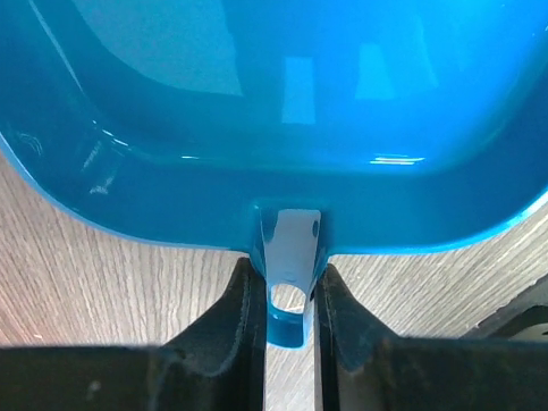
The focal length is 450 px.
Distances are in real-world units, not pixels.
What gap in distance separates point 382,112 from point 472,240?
37 millimetres

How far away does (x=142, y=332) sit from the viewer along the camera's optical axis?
8.60 inches

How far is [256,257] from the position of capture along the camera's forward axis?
0.385 feet

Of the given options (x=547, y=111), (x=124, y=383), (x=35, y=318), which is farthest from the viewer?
(x=35, y=318)

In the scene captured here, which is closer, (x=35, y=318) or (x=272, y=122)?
(x=272, y=122)

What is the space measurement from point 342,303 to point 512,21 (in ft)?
0.23

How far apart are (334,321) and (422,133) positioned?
0.05 meters

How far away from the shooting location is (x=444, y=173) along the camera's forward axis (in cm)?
11.3

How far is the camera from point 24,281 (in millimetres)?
176

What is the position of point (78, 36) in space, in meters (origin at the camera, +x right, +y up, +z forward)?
(-0.040, 0.035, 0.095)

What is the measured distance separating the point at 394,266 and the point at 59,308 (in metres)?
0.14

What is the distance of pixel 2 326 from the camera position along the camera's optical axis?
0.21 m

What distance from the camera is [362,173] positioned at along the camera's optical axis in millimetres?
118

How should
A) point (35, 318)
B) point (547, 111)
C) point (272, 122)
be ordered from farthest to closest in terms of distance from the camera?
point (35, 318)
point (272, 122)
point (547, 111)

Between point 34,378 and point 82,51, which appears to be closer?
point 34,378

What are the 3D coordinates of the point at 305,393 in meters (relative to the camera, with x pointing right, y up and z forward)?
(0.023, -0.135, 0.316)

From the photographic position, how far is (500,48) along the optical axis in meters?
0.09

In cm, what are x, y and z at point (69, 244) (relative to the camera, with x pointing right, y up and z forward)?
(-7.0, -1.4, 15.7)

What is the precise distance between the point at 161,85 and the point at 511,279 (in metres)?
0.16

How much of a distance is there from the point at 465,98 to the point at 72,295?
0.17 meters

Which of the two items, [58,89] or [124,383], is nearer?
[124,383]

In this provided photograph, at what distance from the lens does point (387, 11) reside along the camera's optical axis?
0.09 m

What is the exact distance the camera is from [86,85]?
0.343ft
